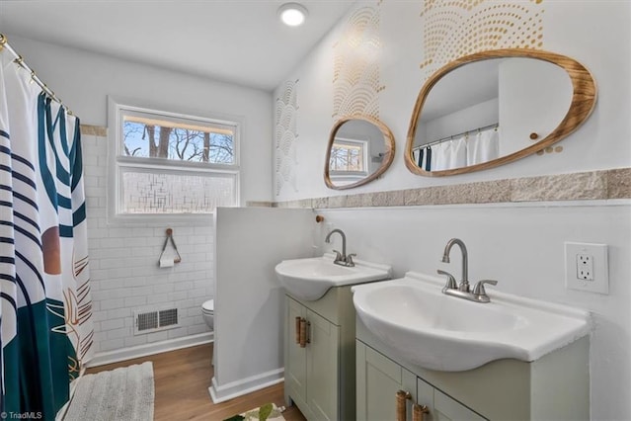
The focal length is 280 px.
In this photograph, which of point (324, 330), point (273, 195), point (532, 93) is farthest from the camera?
point (273, 195)

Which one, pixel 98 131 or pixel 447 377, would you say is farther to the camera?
pixel 98 131

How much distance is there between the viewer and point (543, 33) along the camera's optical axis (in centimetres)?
94

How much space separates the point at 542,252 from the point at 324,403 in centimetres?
119

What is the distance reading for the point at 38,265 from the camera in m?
1.39

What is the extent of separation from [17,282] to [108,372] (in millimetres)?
1213

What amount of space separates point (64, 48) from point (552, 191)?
336 centimetres

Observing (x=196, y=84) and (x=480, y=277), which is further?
(x=196, y=84)

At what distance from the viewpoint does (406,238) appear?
1465mm

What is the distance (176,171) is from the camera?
270 cm

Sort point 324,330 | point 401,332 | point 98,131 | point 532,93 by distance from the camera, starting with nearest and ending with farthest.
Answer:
1. point 401,332
2. point 532,93
3. point 324,330
4. point 98,131

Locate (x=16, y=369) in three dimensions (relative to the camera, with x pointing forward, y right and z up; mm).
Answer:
(1258, -1336, -707)

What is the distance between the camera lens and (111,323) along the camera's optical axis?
7.79ft

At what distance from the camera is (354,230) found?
1.84m

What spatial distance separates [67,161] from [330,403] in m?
2.25

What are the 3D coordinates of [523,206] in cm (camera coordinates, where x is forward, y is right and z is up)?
(99, 73, 2)

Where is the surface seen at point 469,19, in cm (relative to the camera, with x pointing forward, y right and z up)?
(117, 64, 80)

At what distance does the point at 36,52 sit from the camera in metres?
2.19

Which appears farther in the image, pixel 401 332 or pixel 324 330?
pixel 324 330

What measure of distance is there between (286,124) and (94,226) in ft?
6.22

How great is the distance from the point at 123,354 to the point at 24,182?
1.69 m

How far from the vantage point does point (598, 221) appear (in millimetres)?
815

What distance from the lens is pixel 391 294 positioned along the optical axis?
1225 millimetres
